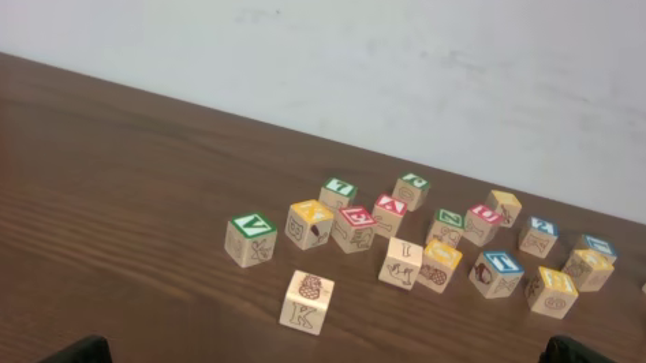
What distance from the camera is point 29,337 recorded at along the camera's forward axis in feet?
0.85

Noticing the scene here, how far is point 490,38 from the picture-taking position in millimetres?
542

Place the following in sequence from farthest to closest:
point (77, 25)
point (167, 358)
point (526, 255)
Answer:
point (77, 25)
point (526, 255)
point (167, 358)

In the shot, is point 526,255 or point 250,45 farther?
point 250,45

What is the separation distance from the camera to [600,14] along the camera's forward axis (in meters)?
0.52

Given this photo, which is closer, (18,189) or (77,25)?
(18,189)

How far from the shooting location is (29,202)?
36.7 centimetres

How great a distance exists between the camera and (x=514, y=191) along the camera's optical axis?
61.3 cm

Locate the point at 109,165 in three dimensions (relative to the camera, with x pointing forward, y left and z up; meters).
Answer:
(0.442, 0.212, 0.015)

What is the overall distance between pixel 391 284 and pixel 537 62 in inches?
13.90

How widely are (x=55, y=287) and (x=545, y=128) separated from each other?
1.868 ft

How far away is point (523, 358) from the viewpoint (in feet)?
1.11

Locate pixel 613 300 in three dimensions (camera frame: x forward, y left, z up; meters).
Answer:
(0.433, -0.291, -0.119)

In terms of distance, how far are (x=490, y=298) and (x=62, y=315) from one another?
0.34m

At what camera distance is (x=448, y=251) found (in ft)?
1.27

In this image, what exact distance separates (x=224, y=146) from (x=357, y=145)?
0.19 meters

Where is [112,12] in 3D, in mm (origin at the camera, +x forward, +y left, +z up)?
(591, 276, 221)

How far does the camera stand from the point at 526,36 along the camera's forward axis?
536 millimetres

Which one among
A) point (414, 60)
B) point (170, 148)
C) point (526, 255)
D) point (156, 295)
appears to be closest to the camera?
point (156, 295)

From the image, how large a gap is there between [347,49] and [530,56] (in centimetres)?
22.3

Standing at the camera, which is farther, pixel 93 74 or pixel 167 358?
pixel 93 74

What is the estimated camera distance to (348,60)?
22.68 inches

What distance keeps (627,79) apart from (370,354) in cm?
47.8
